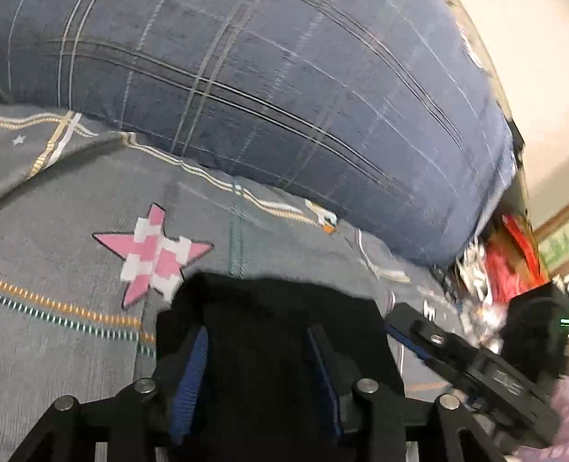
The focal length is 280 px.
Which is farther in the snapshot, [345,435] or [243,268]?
[243,268]

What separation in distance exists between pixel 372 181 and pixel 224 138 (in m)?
0.24

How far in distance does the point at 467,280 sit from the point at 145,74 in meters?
0.85

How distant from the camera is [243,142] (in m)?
0.32

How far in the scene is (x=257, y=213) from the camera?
31.4 centimetres

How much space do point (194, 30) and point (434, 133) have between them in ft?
1.29

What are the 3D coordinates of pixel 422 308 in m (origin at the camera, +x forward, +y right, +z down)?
(0.445, 0.249, 0.130)

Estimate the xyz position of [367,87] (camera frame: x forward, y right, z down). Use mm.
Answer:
(325, 112, -189)

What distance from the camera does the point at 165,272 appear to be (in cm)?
18.9

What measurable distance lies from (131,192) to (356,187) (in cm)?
31.8

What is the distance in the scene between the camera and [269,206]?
1.110 ft

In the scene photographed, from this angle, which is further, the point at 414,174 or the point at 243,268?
the point at 414,174

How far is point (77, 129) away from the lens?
20.6cm

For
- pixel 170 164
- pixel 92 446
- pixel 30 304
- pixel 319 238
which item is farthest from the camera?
pixel 319 238

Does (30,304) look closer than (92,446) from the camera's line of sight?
No

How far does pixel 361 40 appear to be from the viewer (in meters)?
0.28

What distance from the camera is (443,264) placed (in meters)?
0.71

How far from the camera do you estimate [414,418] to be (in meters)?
0.06

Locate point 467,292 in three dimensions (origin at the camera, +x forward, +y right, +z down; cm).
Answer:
(66.2, 52.2, 15.8)

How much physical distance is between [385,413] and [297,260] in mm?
243

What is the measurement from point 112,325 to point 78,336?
2.3cm

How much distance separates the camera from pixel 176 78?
23.8 centimetres

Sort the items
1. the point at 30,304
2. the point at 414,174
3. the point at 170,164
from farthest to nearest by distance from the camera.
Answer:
the point at 414,174
the point at 170,164
the point at 30,304
